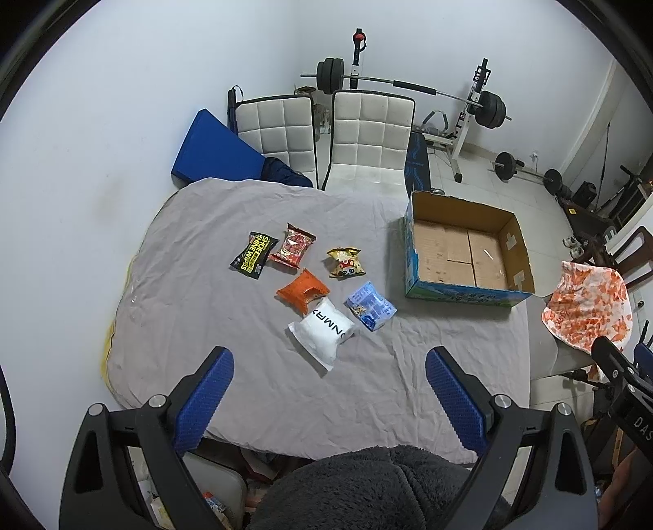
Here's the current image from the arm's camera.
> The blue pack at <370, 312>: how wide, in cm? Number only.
9.1
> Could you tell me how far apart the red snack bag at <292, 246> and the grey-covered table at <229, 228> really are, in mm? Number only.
198
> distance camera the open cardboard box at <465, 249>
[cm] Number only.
61.6
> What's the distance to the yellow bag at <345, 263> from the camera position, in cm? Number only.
56.3
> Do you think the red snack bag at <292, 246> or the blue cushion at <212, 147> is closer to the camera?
red snack bag
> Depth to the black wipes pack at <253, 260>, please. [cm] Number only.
59.6
